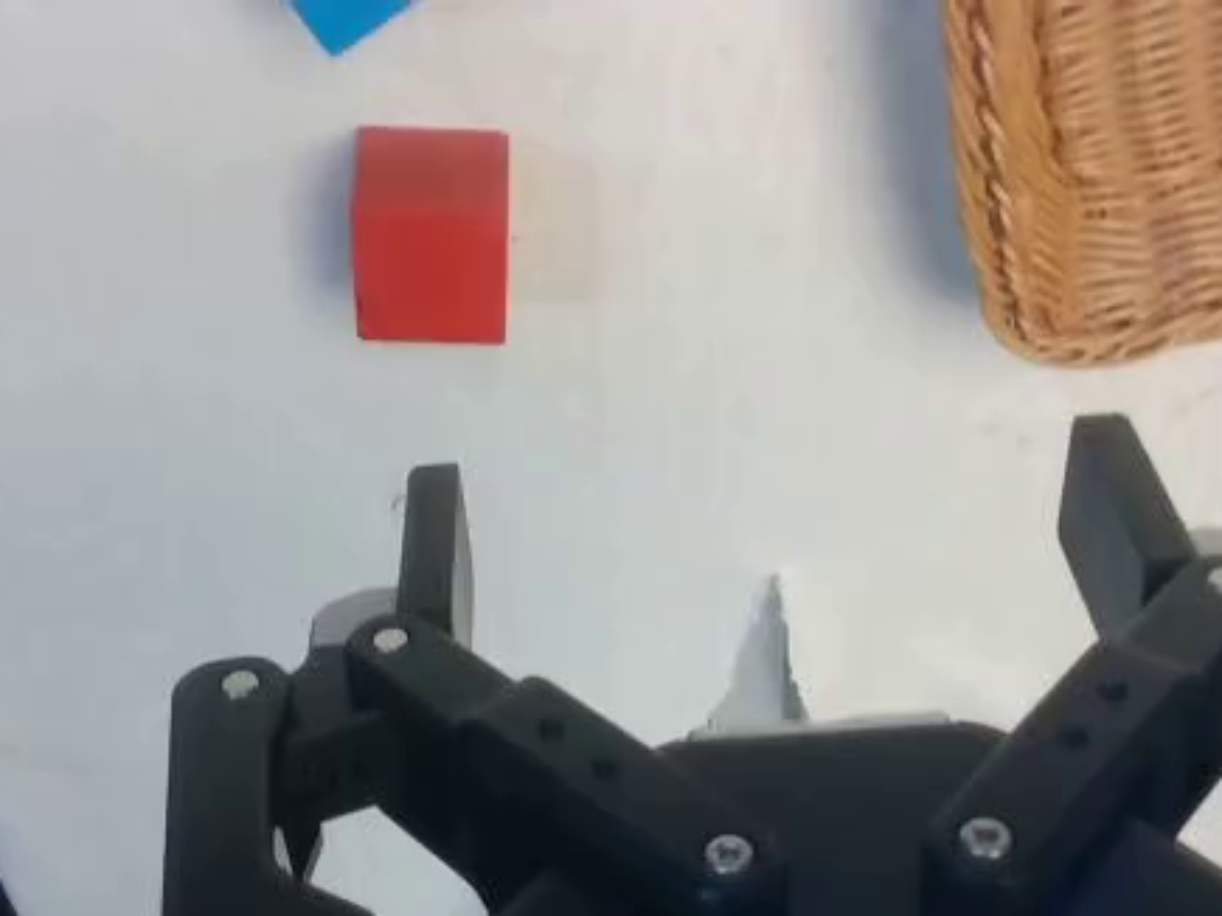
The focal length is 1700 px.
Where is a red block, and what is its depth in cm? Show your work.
Location: (434, 229)
Edges: (429, 127), (429, 344)
Size in pixels = 344 − 127 = 217 px
Actual size ≈ 6.9 cm
Depth = focal length × actual size / size in pixels = 1700 × 6.9 / 217 = 54.1 cm
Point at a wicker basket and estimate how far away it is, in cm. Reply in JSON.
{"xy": [1155, 169], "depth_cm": 55.5}
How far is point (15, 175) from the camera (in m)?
0.572
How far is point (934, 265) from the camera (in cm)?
59.4
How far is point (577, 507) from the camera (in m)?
0.670
